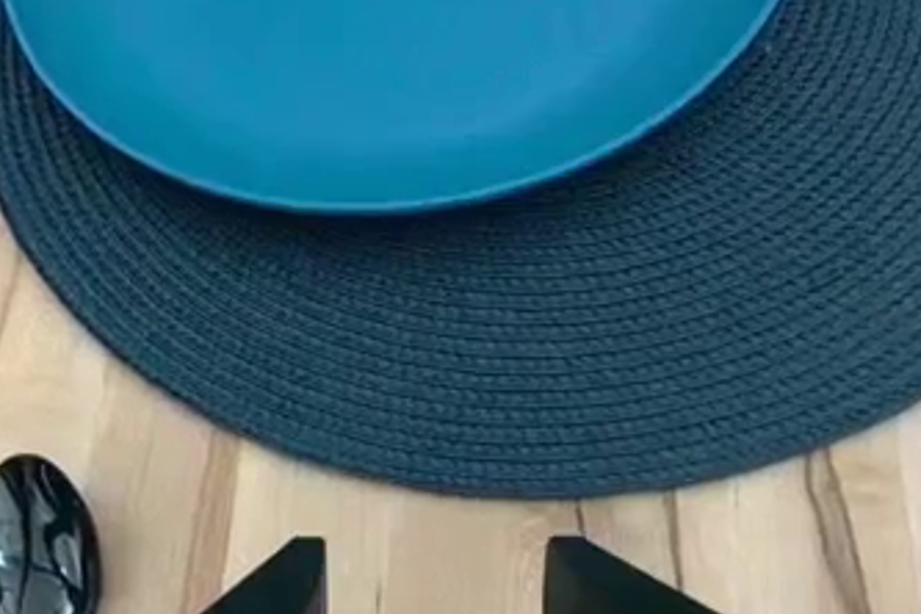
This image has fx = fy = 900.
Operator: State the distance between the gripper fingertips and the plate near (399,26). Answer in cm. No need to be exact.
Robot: 24
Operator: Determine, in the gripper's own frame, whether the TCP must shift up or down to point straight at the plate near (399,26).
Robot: up
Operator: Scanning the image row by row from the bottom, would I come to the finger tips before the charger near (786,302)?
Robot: yes
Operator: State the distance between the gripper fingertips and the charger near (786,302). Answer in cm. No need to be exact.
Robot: 19
